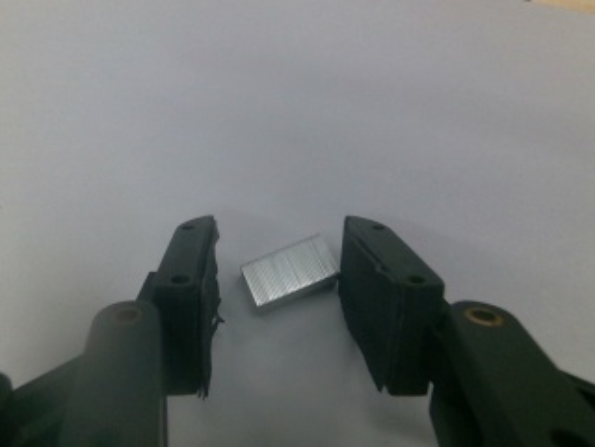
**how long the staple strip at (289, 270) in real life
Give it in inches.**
1.0 in.

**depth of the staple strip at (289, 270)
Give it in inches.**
4.1 in.

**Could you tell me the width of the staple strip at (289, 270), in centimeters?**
1.3 cm.

